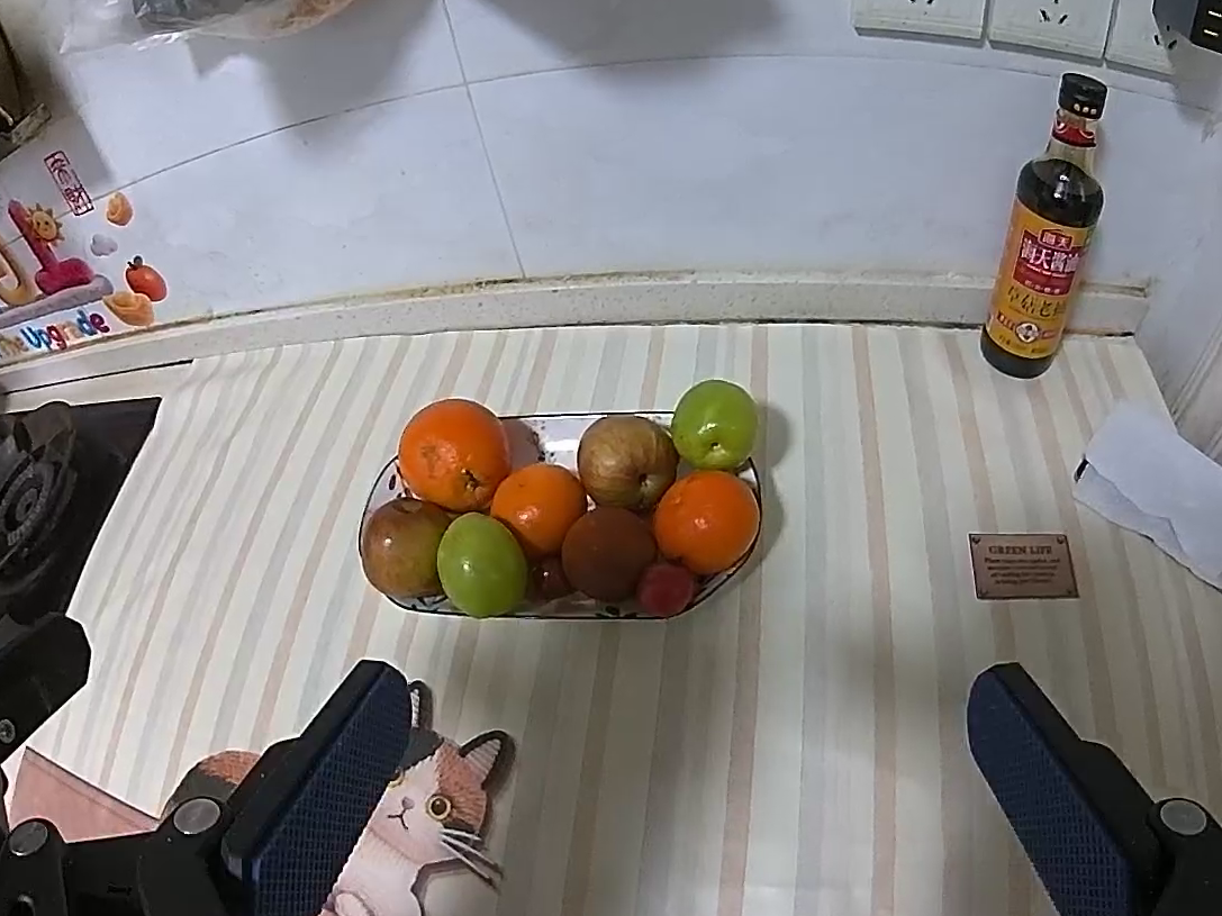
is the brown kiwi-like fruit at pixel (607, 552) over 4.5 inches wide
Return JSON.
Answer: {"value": false}
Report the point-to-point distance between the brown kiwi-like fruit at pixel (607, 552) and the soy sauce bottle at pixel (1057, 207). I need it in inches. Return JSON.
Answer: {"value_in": 14.3}
